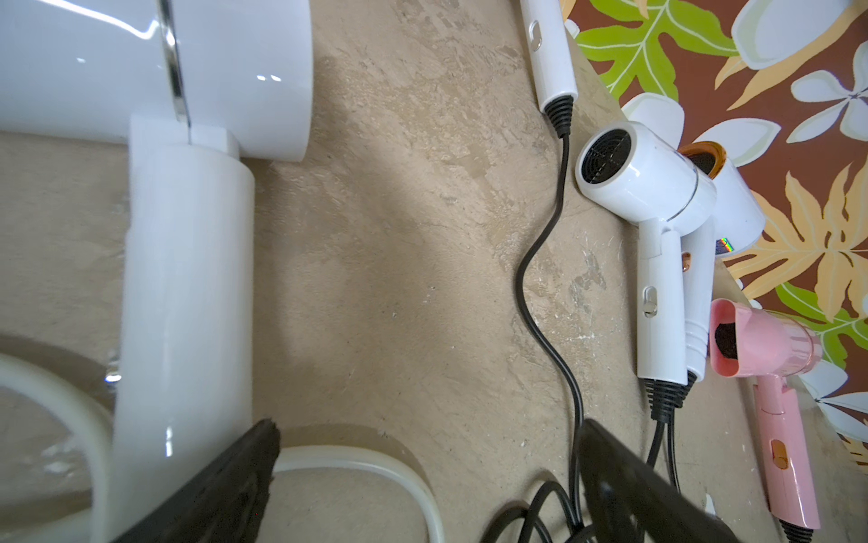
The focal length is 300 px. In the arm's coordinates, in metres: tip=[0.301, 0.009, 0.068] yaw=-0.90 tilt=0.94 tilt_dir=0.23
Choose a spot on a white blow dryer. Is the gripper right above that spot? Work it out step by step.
White blow dryer: at (634, 174)
Where the gripper would land: (367, 420)
Gap right in the picture ≈ 0.189 m
Gap up in the picture ≈ 0.163 m
Picture right, in the arm's axes = (cos(yaw), sin(yaw)) = (cos(-0.90), sin(-0.90)) = (0.622, -0.783)
Picture up, in the arm's axes = (-sin(yaw), cos(yaw)) = (0.783, 0.622)
Move = gap right · picture right + gap up · picture up = 0.189 · (0.622, -0.783) + 0.163 · (0.783, 0.622) = (0.245, -0.047) m
New position = tip + move = (0.301, 0.009) + (0.245, -0.047) = (0.546, -0.038) m
Length of the move = √(0.245² + (-0.047)²) = 0.249 m
Lined up (within 0.02 m)? 0.249 ≥ 0.02, so no
